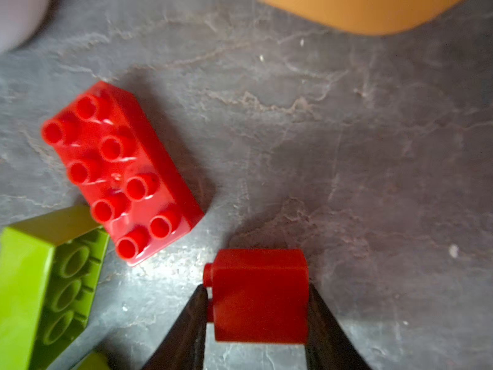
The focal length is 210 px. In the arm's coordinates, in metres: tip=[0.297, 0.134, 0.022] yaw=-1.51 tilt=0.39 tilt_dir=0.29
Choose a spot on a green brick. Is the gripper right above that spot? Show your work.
Green brick: at (54, 245)
Where the gripper would land: (248, 298)
Error right in the image ~ -0.067 m
Error up in the image ~ 0.030 m
Image right, in the arm's axes = (cos(yaw), sin(yaw)) = (cos(-1.51), sin(-1.51)) = (0.061, -0.998)
Image up, in the arm's axes = (-sin(yaw), cos(yaw)) = (0.998, 0.061)
Move = error right * image right + error up * image up = -0.067 * (0.061, -0.998) + 0.030 * (0.998, 0.061) = (0.026, 0.069) m
Goal = tip + move = (0.297, 0.134) + (0.026, 0.069) = (0.323, 0.203) m
Distance to move = sqrt(0.026**2 + 0.069**2) = 0.074 m
Lined up (within 0.02 m)? 0.074 >= 0.02, so no
